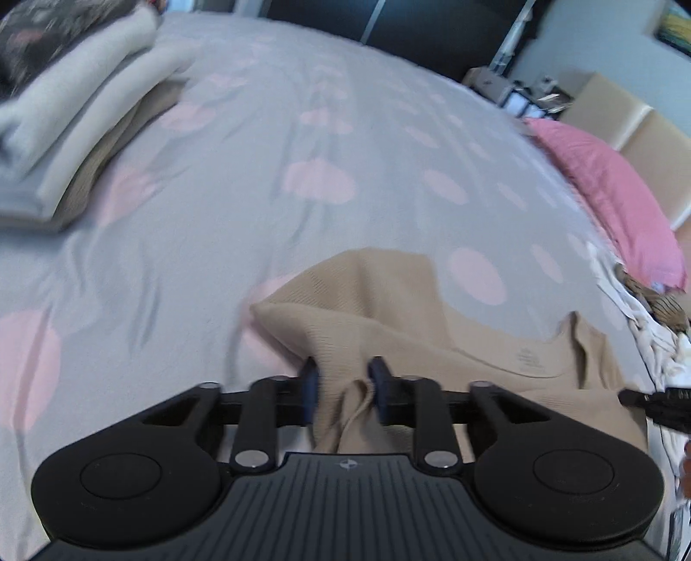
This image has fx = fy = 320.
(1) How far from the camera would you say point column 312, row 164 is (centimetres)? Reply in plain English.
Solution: The camera is separated from point column 312, row 164 by 29.9cm.
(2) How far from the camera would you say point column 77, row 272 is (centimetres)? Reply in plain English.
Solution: The camera is separated from point column 77, row 272 by 14.6cm.
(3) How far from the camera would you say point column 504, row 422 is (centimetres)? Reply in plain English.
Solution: The camera is separated from point column 504, row 422 by 6.9cm.
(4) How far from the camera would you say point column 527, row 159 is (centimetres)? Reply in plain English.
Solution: The camera is separated from point column 527, row 159 by 73.2cm.
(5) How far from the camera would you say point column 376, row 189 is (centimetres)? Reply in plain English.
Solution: The camera is separated from point column 376, row 189 by 31.2cm.
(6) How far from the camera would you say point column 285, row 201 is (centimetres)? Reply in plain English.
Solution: The camera is separated from point column 285, row 201 by 25.1cm.
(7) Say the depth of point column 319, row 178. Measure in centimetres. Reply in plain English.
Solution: The scene depth at point column 319, row 178 is 28.8cm.
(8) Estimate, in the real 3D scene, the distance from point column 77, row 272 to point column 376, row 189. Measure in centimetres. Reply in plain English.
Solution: Point column 77, row 272 and point column 376, row 189 sit about 27.2cm from each other.
